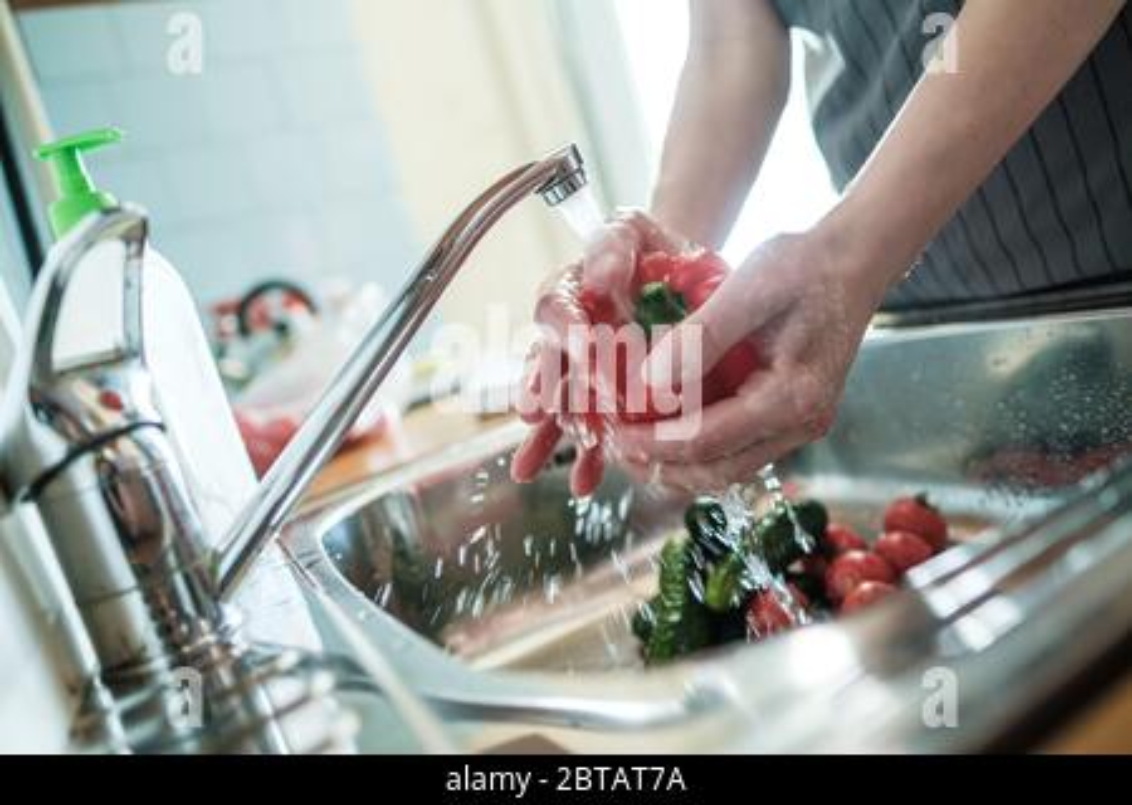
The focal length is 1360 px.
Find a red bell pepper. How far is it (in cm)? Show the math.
Position in the image: (670, 308)
Opposite edges: (660, 252), (705, 403)
Apparent size = sqrt((705 - 660)^2 + (403 - 252)^2) = 158 px
Real size ≈ 7.5 cm
Depth = focal length * real size / apparent size = 1360 * 7.5 / 158 = 64.6 cm
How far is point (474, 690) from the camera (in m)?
0.493
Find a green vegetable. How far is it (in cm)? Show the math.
Position in the image: (677, 607)
Opposite edges: (675, 657), (680, 537)
Apparent size = sqrt((680 - 675)^2 + (657 - 537)^2) = 120 px
Real size ≈ 6.5 cm
Depth = focal length * real size / apparent size = 1360 * 6.5 / 120 = 73.7 cm
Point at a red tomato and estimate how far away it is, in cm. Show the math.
Position in the image: (856, 572)
Opposite edges: (826, 582), (889, 564)
Apparent size = sqrt((889 - 826)^2 + (582 - 564)^2) = 66 px
Real size ≈ 3.6 cm
Depth = focal length * real size / apparent size = 1360 * 3.6 / 66 = 74.2 cm
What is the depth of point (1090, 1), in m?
0.593
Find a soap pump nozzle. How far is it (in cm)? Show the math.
Position in the image: (76, 177)
Opposite edges: (66, 232), (84, 132)
Apparent size = sqrt((84 - 66)^2 + (232 - 132)^2) = 102 px
Real size ≈ 4.3 cm
Depth = focal length * real size / apparent size = 1360 * 4.3 / 102 = 57.3 cm
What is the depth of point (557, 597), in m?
0.854
